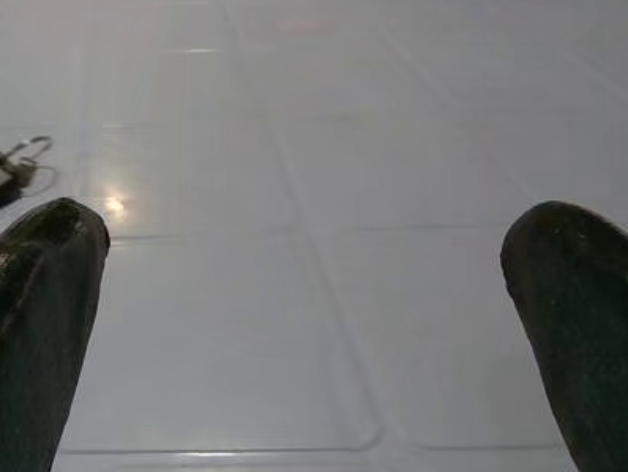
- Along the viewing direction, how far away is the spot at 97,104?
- 39.7 cm.
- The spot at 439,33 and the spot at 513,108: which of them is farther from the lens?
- The spot at 439,33.
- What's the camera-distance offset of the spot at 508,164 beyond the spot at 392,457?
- 14.0 cm.
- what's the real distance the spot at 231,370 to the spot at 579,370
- 16.1 cm.
